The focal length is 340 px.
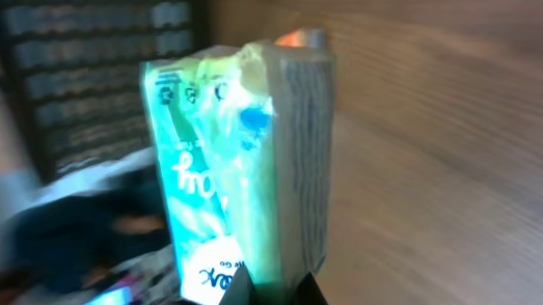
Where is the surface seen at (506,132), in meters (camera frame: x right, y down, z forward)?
(0.131, -0.011, 0.182)

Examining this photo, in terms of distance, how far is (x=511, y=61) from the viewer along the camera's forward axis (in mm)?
173

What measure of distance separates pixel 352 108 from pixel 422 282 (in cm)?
15.2

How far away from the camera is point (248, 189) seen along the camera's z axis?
0.074 meters

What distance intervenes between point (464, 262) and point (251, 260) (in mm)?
204

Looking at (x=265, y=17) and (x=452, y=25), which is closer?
(x=452, y=25)

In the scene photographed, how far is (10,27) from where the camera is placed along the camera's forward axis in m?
0.373

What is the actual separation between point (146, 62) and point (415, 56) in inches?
14.61

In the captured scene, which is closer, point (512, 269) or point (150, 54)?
point (512, 269)

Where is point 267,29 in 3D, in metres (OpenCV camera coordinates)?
(-0.004, -0.135, 0.375)

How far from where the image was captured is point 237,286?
7.7cm

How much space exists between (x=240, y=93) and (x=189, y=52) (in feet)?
1.549

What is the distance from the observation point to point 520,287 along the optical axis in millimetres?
192

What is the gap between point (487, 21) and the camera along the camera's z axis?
0.590ft

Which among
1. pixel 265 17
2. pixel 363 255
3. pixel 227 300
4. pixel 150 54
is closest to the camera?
pixel 227 300

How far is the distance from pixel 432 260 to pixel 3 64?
1.538 ft

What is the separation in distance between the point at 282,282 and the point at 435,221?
19.5cm

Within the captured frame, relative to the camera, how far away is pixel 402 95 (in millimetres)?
238

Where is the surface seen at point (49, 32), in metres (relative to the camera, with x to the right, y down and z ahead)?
(-0.253, -0.137, 0.396)

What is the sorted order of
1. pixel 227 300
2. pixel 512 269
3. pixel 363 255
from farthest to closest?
pixel 363 255, pixel 512 269, pixel 227 300

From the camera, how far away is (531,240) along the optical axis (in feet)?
0.596

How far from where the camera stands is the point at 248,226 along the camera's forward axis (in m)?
0.076

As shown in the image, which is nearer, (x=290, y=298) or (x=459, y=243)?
(x=290, y=298)
